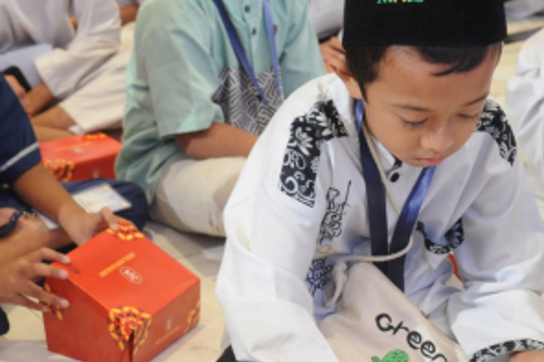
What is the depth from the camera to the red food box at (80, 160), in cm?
258.6
